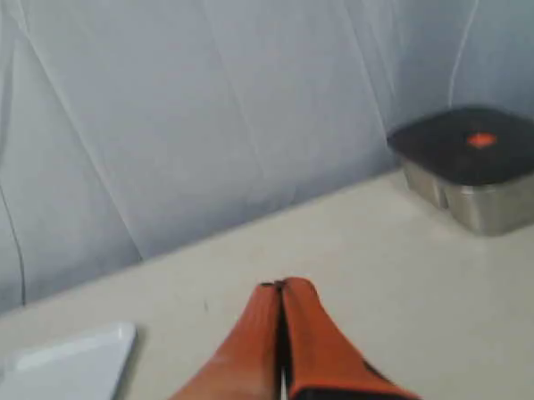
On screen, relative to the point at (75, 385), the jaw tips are higher.
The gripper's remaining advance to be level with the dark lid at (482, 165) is 14.6 in.
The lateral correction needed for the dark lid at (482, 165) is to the right.
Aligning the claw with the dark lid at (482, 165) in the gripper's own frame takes 9.0 in to the right and 2.6 in down.
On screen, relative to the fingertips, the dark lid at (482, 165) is higher.
